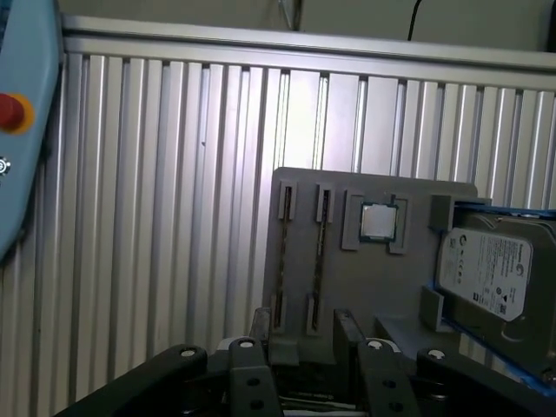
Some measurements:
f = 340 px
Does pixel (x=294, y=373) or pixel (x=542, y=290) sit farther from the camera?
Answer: pixel (x=294, y=373)
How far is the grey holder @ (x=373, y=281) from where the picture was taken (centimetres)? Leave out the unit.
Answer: 34.4
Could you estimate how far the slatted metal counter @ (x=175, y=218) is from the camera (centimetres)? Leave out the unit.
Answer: 34.7
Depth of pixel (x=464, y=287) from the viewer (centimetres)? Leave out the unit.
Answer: 29.1
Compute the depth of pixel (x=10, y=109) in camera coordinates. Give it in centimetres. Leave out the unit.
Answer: 29.1
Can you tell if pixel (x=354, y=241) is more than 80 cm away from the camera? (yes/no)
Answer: no
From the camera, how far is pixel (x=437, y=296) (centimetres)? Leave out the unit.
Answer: 31.3
